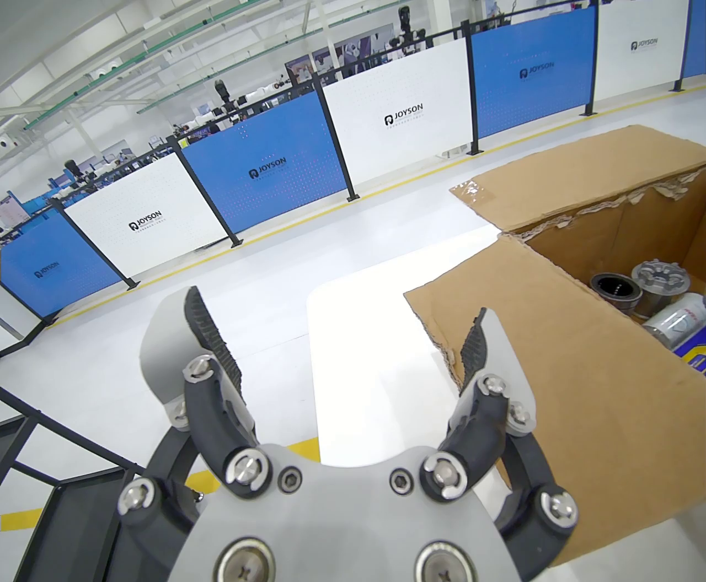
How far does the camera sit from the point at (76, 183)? Approximately 12.8 feet.
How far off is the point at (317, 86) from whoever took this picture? Approximately 7.3 feet.
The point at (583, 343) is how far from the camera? Approximately 0.5 feet.
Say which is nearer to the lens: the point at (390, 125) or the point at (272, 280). The point at (272, 280).
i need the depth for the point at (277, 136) Approximately 7.9 feet.
